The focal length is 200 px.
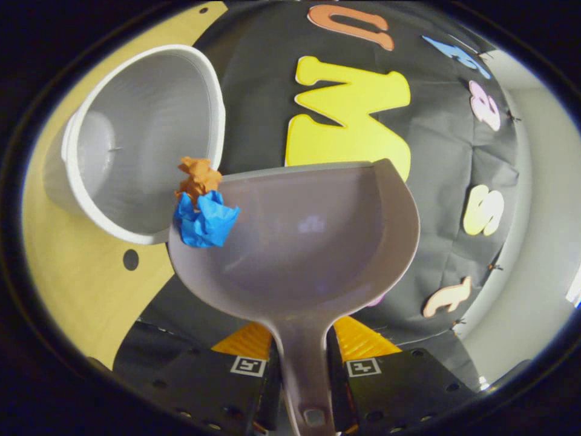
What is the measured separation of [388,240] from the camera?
0.550ft

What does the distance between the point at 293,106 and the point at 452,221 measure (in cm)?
49.9

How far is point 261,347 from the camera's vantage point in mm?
91

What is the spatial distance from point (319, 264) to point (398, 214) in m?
0.09

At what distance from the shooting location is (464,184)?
364mm

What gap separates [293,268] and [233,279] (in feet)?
0.18

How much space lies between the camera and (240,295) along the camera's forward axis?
15.0cm

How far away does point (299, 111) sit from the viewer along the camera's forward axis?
368mm

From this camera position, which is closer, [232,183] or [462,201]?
[232,183]

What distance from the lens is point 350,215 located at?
0.19 metres

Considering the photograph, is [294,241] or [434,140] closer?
[294,241]

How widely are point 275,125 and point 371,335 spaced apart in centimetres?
42.7

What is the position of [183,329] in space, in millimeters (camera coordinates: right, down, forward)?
(-412, 447, 543)

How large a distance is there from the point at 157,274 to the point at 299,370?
1.563 ft

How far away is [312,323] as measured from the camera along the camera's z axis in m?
0.12

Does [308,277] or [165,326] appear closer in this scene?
[308,277]

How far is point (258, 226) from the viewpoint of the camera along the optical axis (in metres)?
0.19

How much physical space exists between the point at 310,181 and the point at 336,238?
70 millimetres

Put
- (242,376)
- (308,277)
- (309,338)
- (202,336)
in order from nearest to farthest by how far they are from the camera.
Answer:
(242,376)
(309,338)
(308,277)
(202,336)

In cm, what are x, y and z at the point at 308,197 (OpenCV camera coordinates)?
(1.8, -2.3, 19.4)

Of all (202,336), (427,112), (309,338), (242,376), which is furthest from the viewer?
(202,336)

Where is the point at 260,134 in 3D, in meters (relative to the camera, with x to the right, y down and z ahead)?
(-0.065, -0.202, 0.388)

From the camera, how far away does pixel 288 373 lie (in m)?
0.08
